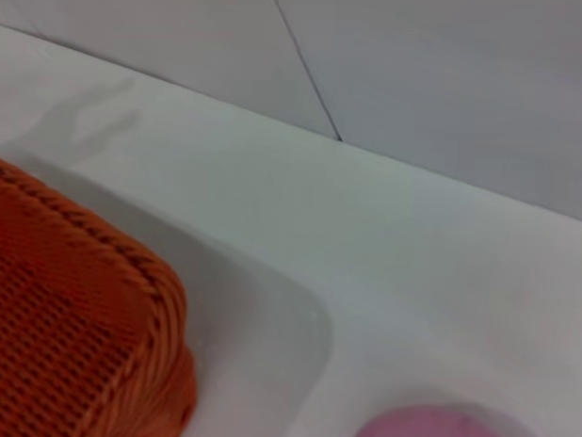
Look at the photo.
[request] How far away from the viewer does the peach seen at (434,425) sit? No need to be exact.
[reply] Approximately 31 centimeters.
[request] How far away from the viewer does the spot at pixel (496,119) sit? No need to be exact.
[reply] Approximately 30 centimeters.
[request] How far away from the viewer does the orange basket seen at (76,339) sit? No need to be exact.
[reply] Approximately 41 centimeters.
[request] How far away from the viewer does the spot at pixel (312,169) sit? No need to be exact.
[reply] Approximately 43 centimeters.
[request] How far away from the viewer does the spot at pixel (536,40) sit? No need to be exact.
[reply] Approximately 25 centimeters.
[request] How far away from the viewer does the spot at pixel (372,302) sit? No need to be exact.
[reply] Approximately 36 centimeters.
